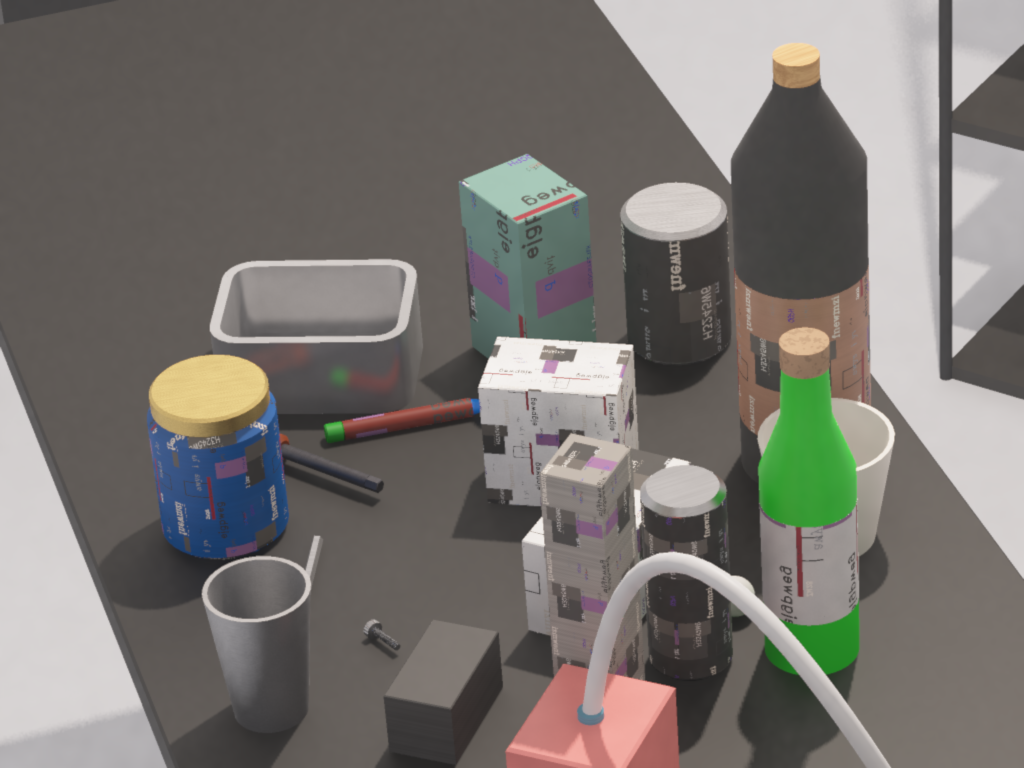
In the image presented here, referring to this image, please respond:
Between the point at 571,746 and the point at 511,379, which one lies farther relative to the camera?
the point at 511,379

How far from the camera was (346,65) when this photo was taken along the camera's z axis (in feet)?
10.22

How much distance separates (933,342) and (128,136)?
1.49 metres

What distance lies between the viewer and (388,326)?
277.8 cm

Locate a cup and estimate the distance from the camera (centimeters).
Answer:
(262, 639), 236.3 centimeters

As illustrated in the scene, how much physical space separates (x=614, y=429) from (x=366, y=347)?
0.21 meters

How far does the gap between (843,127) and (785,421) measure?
23.1 cm

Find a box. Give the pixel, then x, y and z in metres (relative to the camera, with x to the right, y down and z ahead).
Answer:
(526,255), at (0.010, -0.088, 2.651)

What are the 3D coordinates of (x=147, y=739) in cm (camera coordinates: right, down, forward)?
(-35.8, 34.9, 381.2)

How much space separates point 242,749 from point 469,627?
160mm

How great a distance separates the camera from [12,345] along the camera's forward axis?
2802mm

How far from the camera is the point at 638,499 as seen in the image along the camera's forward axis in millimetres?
2472

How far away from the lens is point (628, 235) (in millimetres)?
2683

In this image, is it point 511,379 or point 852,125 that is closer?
point 511,379

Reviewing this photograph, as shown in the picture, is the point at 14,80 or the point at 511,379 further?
the point at 14,80

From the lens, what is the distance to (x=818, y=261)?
248.5 cm

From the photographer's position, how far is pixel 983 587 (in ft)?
8.17

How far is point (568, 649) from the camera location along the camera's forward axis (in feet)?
7.69

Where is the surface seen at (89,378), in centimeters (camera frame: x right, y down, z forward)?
(-30.1, -0.4, 276.0)
